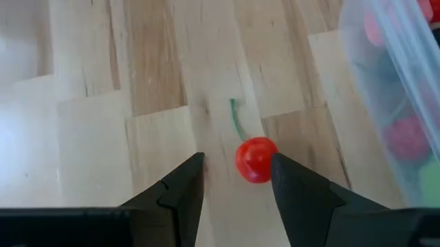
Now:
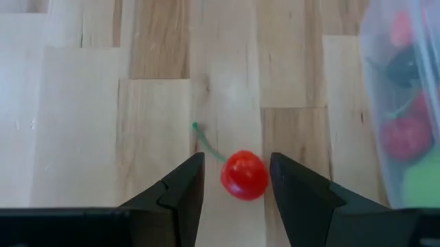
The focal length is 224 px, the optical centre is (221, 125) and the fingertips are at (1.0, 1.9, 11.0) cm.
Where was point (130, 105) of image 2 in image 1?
[139, 140]
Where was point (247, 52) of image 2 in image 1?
[238, 67]
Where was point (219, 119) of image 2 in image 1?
[223, 137]
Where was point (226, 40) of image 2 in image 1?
[215, 60]
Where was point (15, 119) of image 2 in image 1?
[40, 171]
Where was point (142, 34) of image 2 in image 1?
[138, 73]
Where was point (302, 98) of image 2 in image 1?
[299, 100]
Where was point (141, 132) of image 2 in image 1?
[152, 163]
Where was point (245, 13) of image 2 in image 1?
[229, 31]
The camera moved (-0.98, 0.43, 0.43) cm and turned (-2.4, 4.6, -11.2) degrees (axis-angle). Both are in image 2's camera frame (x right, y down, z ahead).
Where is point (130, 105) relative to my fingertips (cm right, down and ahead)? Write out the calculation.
In image 1: (139, 140)
Lens distortion: small, but there's too little parallax to triangulate reliably
Estimated depth ≈ 13.5 cm
Right of the camera = (x − centre x) × depth ÷ focal length = (130 − 221) × 13.5 ÷ 224 = -5.5 cm
Down from the camera = (y − centre y) × depth ÷ focal length = (105 − 125) × 13.5 ÷ 224 = -1.2 cm
From the fingertips = (right, down, depth) − fingertips = (-5.5, -1.2, 13.5) − (1.0, 1.9, 11.0) = (-6.5, -3.1, 2.5) cm
Is that point where the fingertips would close? no
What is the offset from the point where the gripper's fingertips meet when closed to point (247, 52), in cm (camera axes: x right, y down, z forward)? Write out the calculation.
In image 1: (238, 67)
Lens distortion: small
With the camera's turn undone = (238, 67) rotated by (2.4, -4.6, 11.2) degrees = (232, 60)
Disparity in x = 232 − 247 = -15 px
Pixels from centre = 232 − 221 = 11 px
Depth = (focal length × move right − pixels from centre × move ahead) ÷ disparity = (224 × (-0.98) − 11 × 0.43) ÷ (-15) = (-219.52 − 4.73) ÷ (-15) = -224.25 ÷ (-15) = 14.9 cm
Right of the camera = (x − centre x) × depth ÷ focal length = (247 − 221) × 14.9 ÷ 224 = 1.7 cm
Down from the camera = (y − centre y) × depth ÷ focal length = (52 − 125) × 14.9 ÷ 224 = -4.9 cm
From the fingertips = (right, down, depth) − fingertips = (1.7, -4.9, 14.9) − (1.0, 1.9, 11.0) = (0.7, -6.8, 3.9) cm
Is that point where the fingertips would close? no
